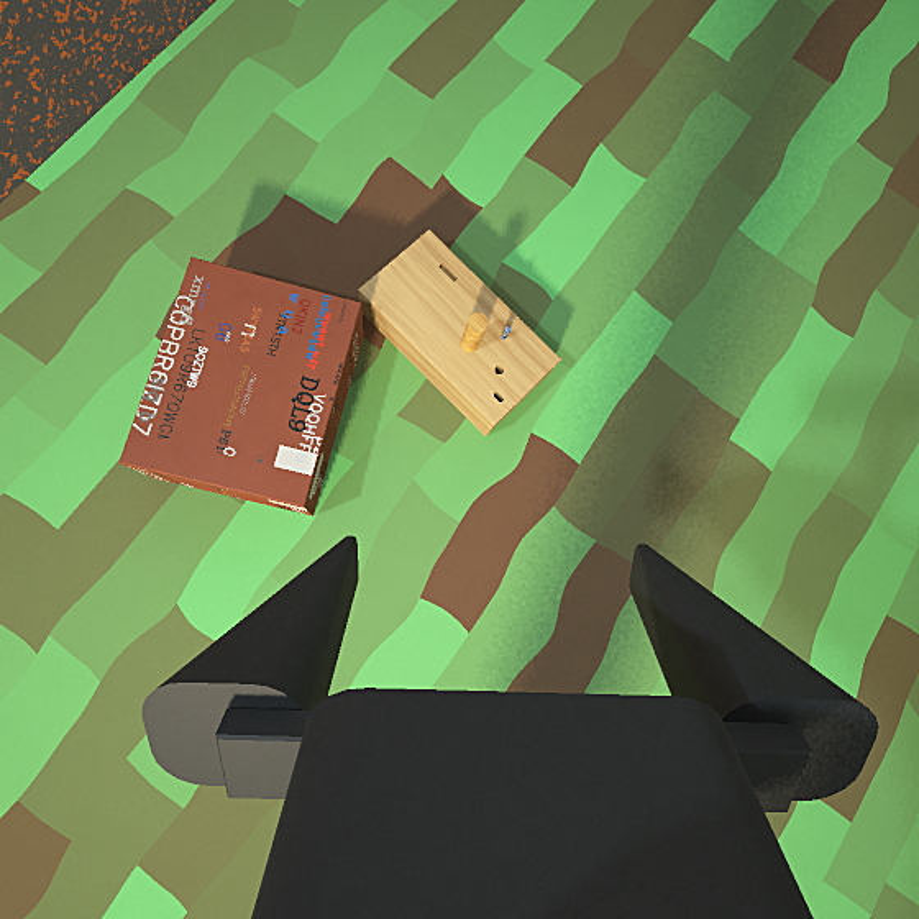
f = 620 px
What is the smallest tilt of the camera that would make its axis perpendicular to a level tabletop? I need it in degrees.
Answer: 13°
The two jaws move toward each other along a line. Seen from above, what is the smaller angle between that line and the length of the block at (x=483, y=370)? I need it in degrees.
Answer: 43°
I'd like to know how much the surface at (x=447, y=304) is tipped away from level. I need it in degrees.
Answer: 0°
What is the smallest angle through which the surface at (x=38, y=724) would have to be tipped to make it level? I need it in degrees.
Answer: 0°
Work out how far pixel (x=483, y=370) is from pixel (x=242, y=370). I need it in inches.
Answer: 7 inches
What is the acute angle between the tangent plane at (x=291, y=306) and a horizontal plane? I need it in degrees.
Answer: 0°
